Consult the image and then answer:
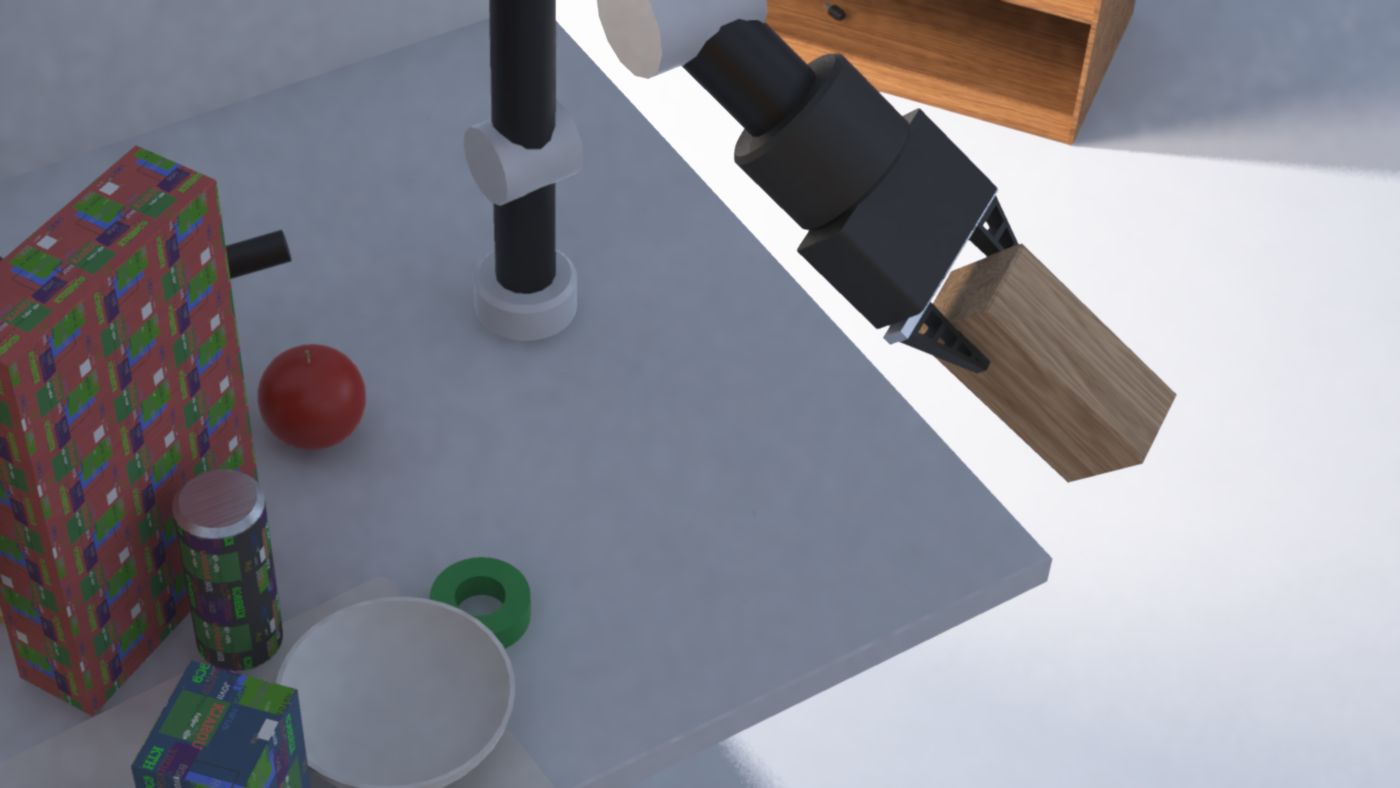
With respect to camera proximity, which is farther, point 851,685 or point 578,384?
point 851,685

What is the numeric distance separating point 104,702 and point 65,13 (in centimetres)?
53.9

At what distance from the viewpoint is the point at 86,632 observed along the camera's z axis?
4.488ft

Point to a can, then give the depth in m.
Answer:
[228, 569], 1.367 m

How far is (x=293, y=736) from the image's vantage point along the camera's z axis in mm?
1277

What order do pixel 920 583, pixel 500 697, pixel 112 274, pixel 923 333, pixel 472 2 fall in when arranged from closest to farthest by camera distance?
pixel 923 333 → pixel 112 274 → pixel 500 697 → pixel 920 583 → pixel 472 2

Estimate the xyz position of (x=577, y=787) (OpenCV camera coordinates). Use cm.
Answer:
(-7.3, 23.4, 139.7)

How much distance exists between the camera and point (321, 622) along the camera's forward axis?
4.655 ft

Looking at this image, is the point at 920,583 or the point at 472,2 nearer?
the point at 920,583

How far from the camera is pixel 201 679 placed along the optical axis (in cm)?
126.5

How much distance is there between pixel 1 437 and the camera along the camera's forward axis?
49.15 inches

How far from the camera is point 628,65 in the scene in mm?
1106

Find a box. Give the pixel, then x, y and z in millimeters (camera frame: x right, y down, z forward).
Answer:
(112, 419), at (-326, 14, 1304)

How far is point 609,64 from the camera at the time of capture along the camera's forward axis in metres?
2.944

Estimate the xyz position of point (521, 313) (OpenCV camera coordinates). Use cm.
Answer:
(-12.4, -5.6, 162.9)

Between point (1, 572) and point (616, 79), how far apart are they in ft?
5.495

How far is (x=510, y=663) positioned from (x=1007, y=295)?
0.430 meters

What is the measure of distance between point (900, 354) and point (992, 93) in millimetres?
480

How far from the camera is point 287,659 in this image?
4.589 feet
